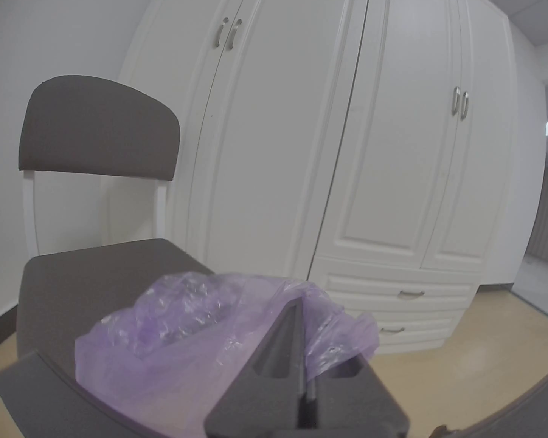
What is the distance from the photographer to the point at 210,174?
0.552m

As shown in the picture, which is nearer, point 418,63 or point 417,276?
point 418,63

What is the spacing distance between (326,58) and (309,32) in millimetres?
102

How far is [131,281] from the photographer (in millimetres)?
316

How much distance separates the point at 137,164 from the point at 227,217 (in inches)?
10.97

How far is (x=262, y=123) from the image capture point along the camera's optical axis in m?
0.503

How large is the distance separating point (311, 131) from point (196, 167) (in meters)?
0.347

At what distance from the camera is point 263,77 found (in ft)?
1.539

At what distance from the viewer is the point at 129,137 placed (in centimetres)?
38.1

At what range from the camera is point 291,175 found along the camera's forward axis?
1.745 feet

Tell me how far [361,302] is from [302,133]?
583 millimetres

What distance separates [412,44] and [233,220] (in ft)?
2.665

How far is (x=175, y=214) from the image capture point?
0.594 meters

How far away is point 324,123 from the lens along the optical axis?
48.7 cm

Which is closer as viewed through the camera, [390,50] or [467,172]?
[390,50]

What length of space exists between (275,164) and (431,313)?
852 mm

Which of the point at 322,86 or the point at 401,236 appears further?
the point at 401,236

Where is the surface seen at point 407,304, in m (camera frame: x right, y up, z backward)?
(0.489, -0.337, -0.603)

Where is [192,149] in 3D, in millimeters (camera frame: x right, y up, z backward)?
(-242, 197, -539)

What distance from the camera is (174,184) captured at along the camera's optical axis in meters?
0.570

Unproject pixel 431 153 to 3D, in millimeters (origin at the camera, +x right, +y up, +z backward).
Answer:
(489, 200, -472)
